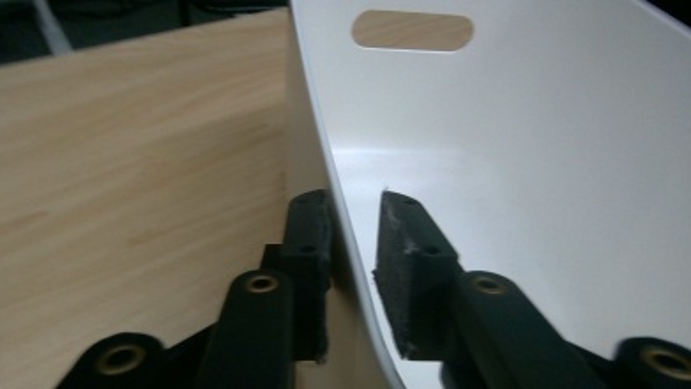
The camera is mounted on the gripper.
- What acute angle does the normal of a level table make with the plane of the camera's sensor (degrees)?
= 46
